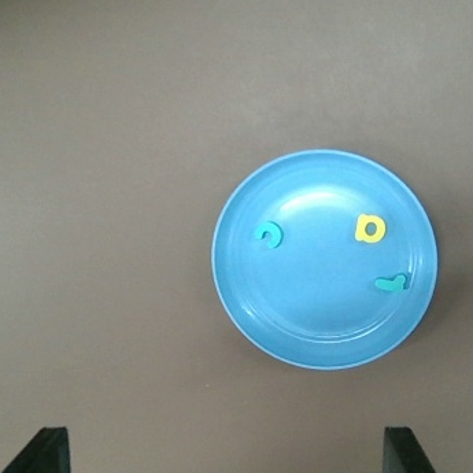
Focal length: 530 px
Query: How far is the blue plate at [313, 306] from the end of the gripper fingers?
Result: About 33.1 cm
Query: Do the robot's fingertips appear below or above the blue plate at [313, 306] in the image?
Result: Below
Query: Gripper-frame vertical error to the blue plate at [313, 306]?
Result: 3.0 cm down
